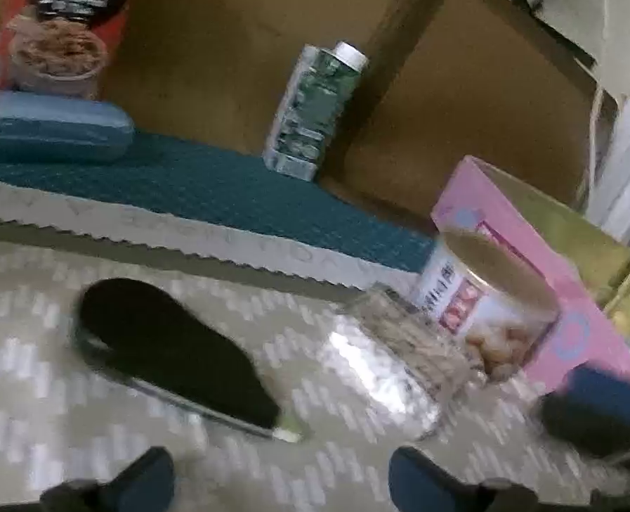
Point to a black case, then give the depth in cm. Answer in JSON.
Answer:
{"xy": [171, 359], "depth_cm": 18.1}

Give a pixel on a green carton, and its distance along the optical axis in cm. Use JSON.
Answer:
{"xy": [317, 112], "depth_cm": 45.4}

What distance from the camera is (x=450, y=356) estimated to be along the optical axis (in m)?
0.255

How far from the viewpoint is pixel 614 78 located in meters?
0.636

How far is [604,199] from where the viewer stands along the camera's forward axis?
2.314ft

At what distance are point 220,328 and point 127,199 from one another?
0.391 feet

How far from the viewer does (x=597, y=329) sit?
263mm

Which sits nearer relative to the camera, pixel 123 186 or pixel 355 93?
pixel 123 186

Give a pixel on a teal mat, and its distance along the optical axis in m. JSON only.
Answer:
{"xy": [204, 182], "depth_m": 0.369}

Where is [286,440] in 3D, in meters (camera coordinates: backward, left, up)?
(-0.185, 0.010, -0.068)

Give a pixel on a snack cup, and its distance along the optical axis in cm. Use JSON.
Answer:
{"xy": [486, 295], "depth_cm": 26.6}

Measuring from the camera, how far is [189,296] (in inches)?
9.33

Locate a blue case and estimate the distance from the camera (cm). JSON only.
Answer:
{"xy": [58, 133], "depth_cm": 28.9}

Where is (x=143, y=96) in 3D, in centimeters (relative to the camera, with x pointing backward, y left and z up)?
(-45.3, 15.6, 15.3)

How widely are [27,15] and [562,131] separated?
1.913 ft

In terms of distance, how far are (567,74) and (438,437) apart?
52.4cm

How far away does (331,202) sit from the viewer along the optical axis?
0.445m

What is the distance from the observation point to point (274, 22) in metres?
0.461

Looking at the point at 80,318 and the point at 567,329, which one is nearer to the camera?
the point at 80,318

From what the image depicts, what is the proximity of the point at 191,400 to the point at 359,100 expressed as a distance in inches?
16.52

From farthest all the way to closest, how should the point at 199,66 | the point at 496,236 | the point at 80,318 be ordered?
the point at 199,66, the point at 496,236, the point at 80,318

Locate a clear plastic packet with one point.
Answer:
(387, 365)

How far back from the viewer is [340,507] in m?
0.168
